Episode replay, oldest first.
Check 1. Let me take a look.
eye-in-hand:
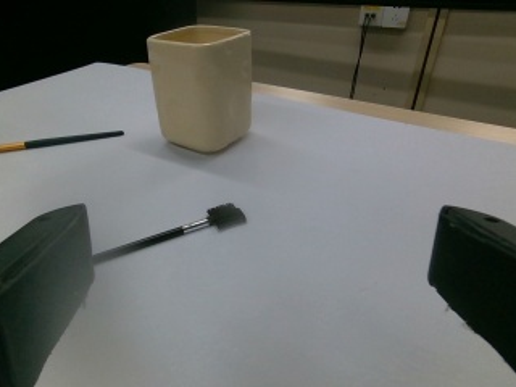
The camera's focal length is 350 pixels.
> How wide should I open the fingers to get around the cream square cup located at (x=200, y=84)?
About 9.8 cm.
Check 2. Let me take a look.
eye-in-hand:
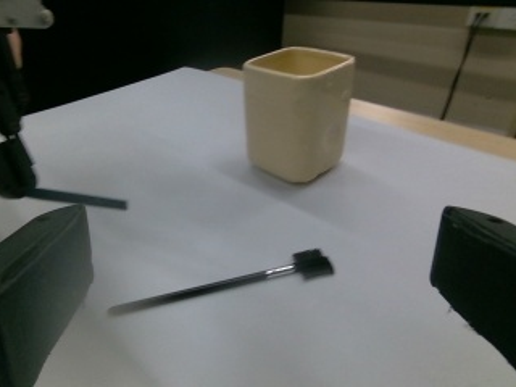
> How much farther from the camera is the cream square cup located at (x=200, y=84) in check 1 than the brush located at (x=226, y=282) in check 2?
6.5 cm.
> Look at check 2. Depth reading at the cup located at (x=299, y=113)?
About 30.0 cm.
